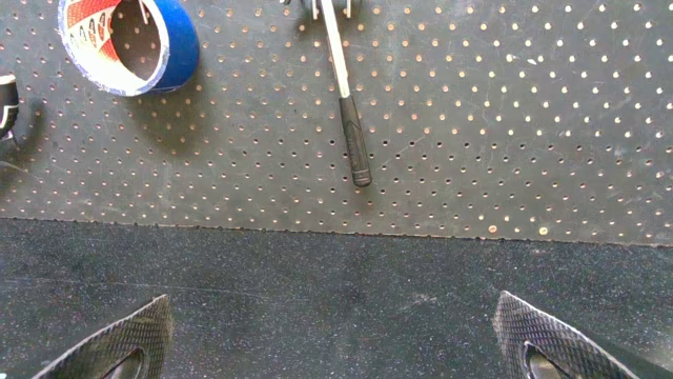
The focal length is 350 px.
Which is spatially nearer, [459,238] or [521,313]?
[521,313]

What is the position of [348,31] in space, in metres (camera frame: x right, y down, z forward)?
(0.012, -0.145, 0.307)

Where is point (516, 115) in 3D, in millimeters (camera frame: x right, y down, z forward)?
(172, -73, 324)

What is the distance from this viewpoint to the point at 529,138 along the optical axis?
1.085ft

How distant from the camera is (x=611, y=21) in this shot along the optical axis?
0.29 meters

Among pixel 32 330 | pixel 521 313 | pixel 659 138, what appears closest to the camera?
pixel 521 313

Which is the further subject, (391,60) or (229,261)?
(229,261)

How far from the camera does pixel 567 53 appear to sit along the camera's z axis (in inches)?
11.87

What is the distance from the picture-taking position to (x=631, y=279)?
12.55 inches

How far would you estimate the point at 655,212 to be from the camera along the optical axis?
346mm

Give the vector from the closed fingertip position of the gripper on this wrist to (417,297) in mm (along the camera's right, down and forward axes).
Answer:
(73, 62, 204)

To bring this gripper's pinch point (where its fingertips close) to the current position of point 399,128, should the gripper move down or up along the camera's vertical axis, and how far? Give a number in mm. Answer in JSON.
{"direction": "up", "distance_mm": 93}

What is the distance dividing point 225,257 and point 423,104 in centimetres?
24.8

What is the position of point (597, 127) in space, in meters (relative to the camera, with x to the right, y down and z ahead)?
(0.249, -0.061, 0.323)

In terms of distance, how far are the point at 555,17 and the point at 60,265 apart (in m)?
0.52

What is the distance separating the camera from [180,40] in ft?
0.97

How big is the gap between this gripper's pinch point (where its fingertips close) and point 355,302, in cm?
21.2

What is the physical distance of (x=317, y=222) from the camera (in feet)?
1.26

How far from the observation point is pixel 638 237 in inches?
13.99

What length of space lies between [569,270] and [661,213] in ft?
0.39

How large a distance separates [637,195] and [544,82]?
155 millimetres

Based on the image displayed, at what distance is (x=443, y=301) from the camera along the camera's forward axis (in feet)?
0.98

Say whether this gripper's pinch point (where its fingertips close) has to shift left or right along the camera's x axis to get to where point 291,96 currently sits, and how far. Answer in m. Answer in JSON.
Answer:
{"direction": "left", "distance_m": 0.042}

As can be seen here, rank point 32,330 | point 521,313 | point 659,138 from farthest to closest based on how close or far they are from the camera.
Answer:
1. point 659,138
2. point 32,330
3. point 521,313

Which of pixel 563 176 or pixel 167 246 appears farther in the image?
pixel 167 246

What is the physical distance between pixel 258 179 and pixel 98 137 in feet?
0.58

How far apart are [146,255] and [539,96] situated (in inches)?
16.46
